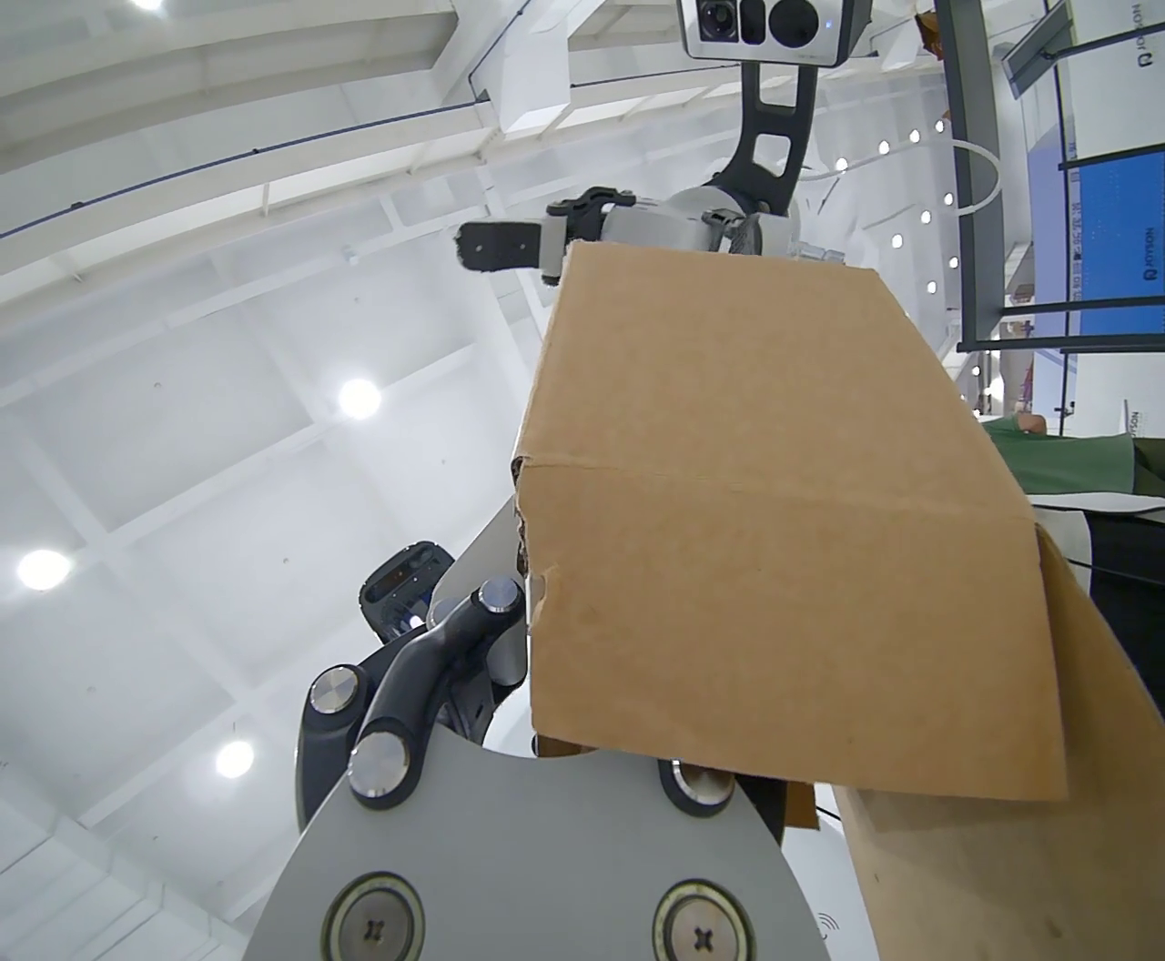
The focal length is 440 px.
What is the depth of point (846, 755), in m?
0.057
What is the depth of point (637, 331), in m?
0.083
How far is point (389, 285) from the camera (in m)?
2.988
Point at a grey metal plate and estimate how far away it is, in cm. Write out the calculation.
Pixel: (523, 859)
Edges: (298, 844), (775, 844)
Span in the image = 775 − 298 = 477 px
Physical span ≈ 5.9 cm
Depth = focal length × physical span / span in the image = 440 × 5.9 / 477 = 5.4 cm
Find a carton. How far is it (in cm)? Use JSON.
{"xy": [786, 559], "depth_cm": 5.8}
